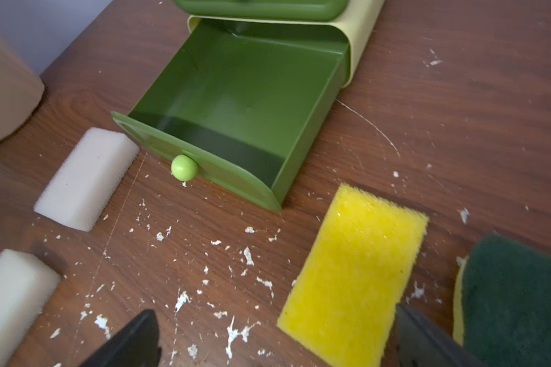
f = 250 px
**Is the yellow sponge block at pixel (337, 315) left or right of the gripper, and by how much? Answer in mm.**
Estimate: 48 millimetres to the right.

**Is the green sponge left or right of the gripper, and by how much? Answer in mm.**
Estimate: 161 millimetres to the right.

**In the direction the gripper is pointing, how far off is the yellow sponge block at pixel (337, 315)? Answer in mm.**
The yellow sponge block at pixel (337, 315) is 55 millimetres ahead.

**How far ahead along the tool axis is the green sponge from the TCP? Answer in mm.**
The green sponge: 39 millimetres.

